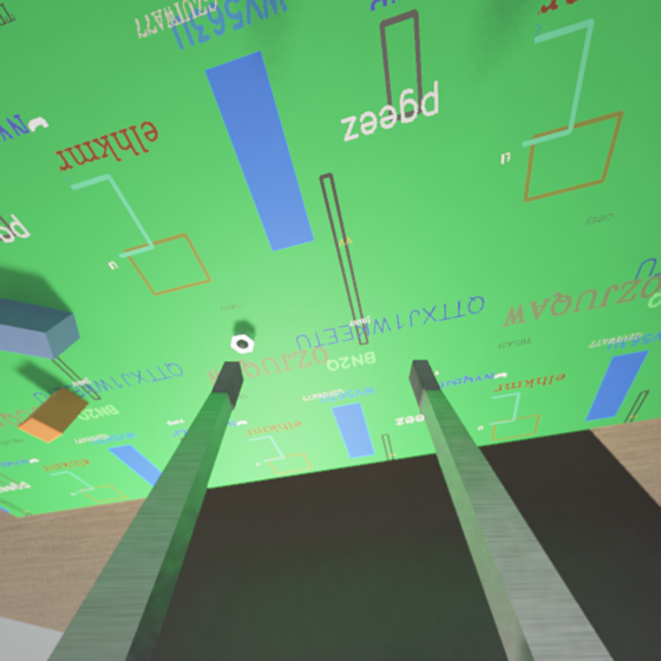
[INFO] Euclidean distance to the block at (54, 414) from fingertips: 31.6 cm
[INFO] the nut at (241, 344) lateral side vs the fingertips: left
[INFO] the spot at pixel (457, 211) distance (gripper tips): 15.7 cm
